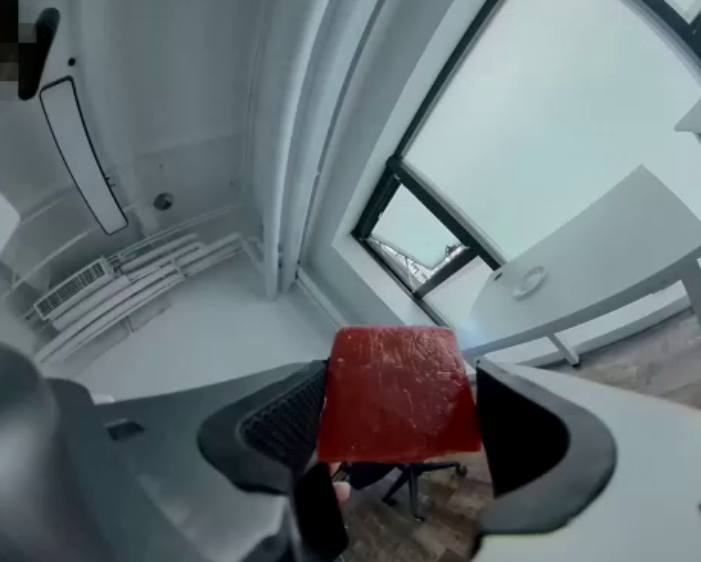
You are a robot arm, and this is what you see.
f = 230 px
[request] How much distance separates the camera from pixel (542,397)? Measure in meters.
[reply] 0.06m
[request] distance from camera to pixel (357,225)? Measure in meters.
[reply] 2.21m
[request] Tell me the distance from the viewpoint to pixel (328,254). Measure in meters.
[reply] 2.31m
